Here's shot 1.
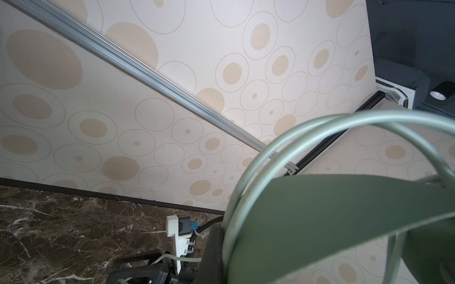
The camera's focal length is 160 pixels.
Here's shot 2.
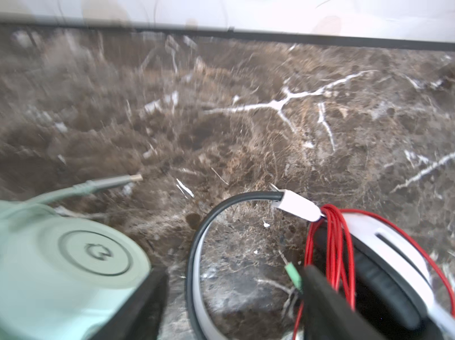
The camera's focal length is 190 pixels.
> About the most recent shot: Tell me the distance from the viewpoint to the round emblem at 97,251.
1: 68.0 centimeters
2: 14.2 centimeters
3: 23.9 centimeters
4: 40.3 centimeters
2
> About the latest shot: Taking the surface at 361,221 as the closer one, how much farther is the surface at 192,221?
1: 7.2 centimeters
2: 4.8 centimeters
2
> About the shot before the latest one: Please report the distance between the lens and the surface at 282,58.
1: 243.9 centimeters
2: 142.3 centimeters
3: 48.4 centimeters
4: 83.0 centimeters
3
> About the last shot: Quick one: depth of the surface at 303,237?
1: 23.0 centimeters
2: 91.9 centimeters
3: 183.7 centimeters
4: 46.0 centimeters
1
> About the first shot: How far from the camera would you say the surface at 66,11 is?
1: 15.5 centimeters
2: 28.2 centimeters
2
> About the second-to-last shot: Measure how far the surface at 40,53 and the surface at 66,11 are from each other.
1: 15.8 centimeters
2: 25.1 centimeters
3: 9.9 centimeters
3
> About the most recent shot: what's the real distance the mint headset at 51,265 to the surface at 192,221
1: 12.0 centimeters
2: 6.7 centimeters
1
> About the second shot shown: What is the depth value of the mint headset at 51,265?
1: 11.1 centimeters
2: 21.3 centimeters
1
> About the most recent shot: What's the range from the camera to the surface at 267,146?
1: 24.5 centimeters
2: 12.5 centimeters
1
